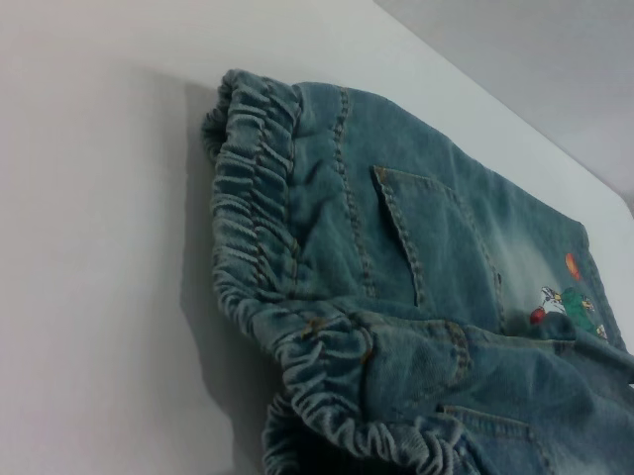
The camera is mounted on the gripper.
the depth at the spot at pixel column 384, row 270?
Options: 29.6 cm | 20.2 cm | 43.6 cm
Answer: 29.6 cm
the depth at the ruffled waist at column 268, row 278?
Options: 40.7 cm | 21.9 cm
Answer: 21.9 cm
the depth at the spot at pixel column 595, row 67?
Options: 118.8 cm | 57.1 cm
Answer: 57.1 cm
the depth at the spot at pixel column 89, row 364?
Options: 28.0 cm | 17.8 cm | 44.1 cm | 69.5 cm
Answer: 17.8 cm
the depth at the spot at pixel column 169, row 268?
Options: 15.2 cm | 21.3 cm | 29.8 cm | 41.8 cm
Answer: 21.3 cm
